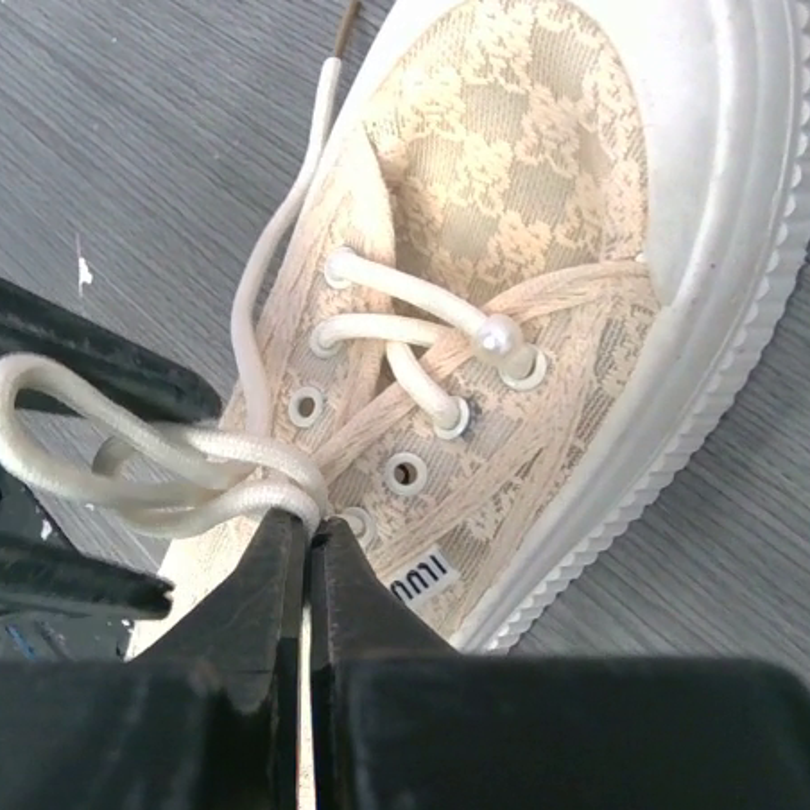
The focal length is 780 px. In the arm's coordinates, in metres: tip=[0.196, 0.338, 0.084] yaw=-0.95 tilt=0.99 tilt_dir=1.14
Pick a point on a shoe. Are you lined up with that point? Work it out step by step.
Shoe: pixel (554, 201)
Spot straight below the gripper: (309, 534)
Gap right in the image: about 0.034 m
Gap up in the image: about 0.064 m
Image right, in the arm's axes = (cos(yaw), sin(yaw)) = (cos(-0.95), sin(-0.95)) = (0.582, -0.813)
Image up, in the arm's axes = (-sin(yaw), cos(yaw)) = (0.813, 0.582)
Move = gap right * image right + gap up * image up = 0.034 * (0.582, -0.813) + 0.064 * (0.813, 0.582) = (0.072, 0.010) m
New position = tip + move = (0.196, 0.338) + (0.072, 0.010) = (0.268, 0.348) m
Distance to move = sqrt(0.072^2 + 0.010^2) = 0.073 m
Lined up (within 0.02 m)? 0.073 >= 0.02, so no
